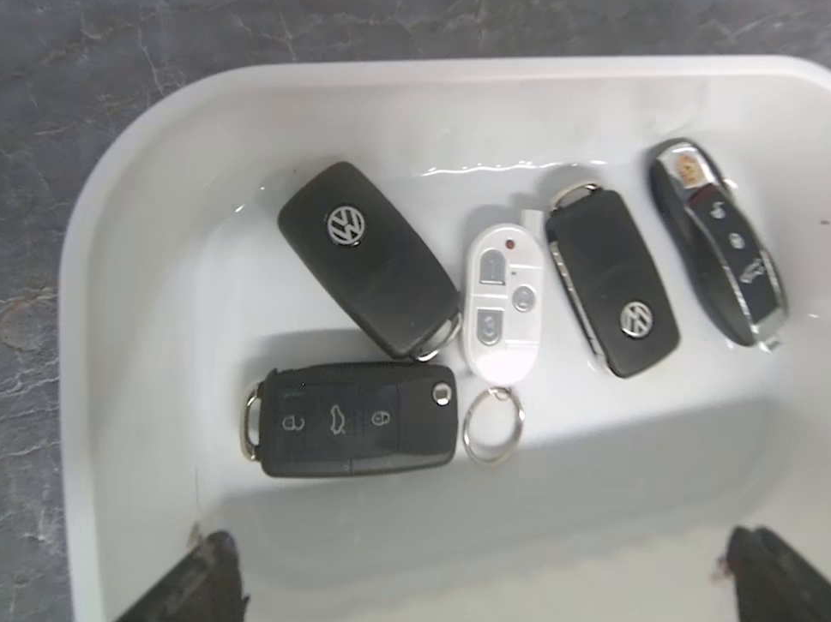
Q: In a straight line, is the white storage box at (517, 597) more than 6 cm from where the gripper's fingertips are?
A: yes
Q: If the gripper wants to line up with the car key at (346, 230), which way should it move laterally?
A: left
Q: The white fob stays where it is. Does the car key need to be moved left or right to reach it?
A: right
